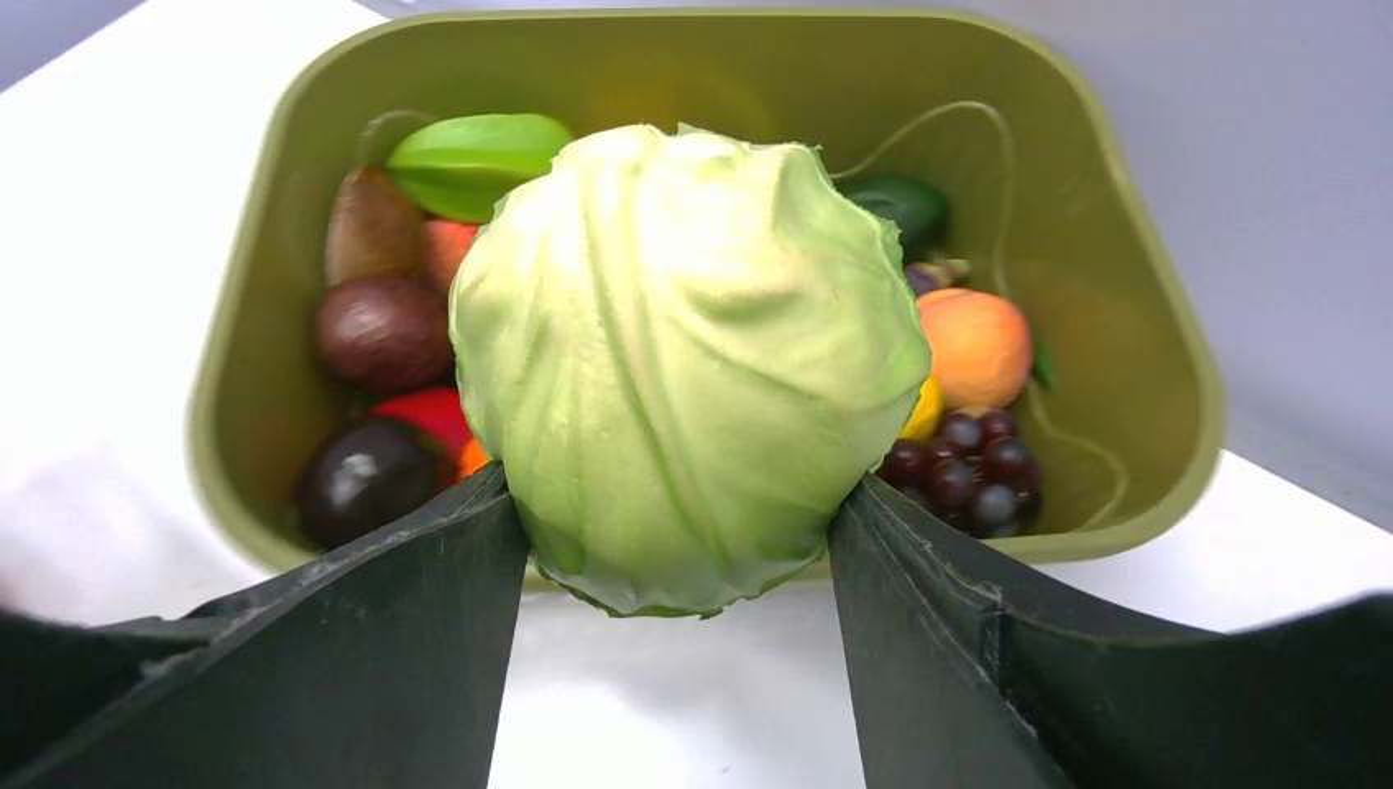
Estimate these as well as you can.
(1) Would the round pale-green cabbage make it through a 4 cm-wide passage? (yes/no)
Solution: No.
